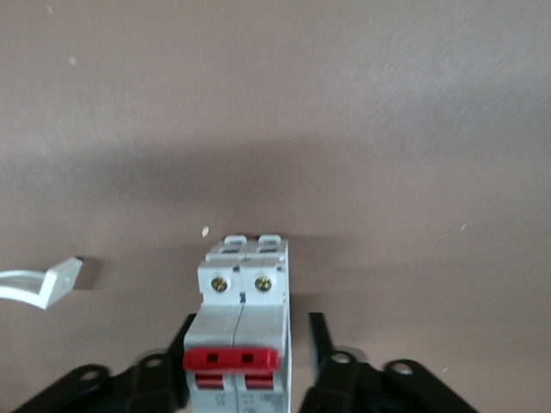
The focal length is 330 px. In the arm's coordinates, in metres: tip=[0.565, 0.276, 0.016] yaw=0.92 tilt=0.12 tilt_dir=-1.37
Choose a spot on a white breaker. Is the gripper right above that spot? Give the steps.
White breaker: at (238, 337)
Going straight down, the gripper lands at: (255, 329)
Error right in the picture ≈ 0.001 m
Error up in the picture ≈ 0.026 m, ignoring height (the point only appears below the landing spot because of the viewpoint)
Picture right, in the arm's axes = (cos(yaw), sin(yaw)) = (cos(0.92), sin(0.92)) = (0.606, 0.796)
Picture up, in the arm's axes = (-sin(yaw), cos(yaw)) = (-0.796, 0.606)
Move = error right * picture right + error up * picture up = 0.001 * (0.606, 0.796) + 0.026 * (-0.796, 0.606) = (-0.020, 0.017) m
Target = tip + move = (0.565, 0.276) + (-0.020, 0.017) = (0.545, 0.293) m
Length of the move = sqrt((-0.020)^2 + 0.017^2) = 0.026 m
Lined up (within 0.02 m)? 0.026 >= 0.02, so no
